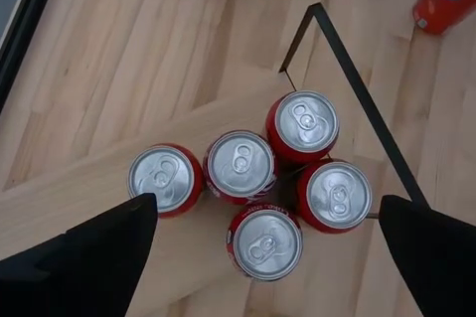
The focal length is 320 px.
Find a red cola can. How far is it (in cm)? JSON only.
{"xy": [332, 186], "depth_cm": 26.4}
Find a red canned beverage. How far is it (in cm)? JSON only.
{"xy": [238, 161], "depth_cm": 26.6}
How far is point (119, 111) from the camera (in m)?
0.44
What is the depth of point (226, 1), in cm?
46.9
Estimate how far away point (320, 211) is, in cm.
26.0
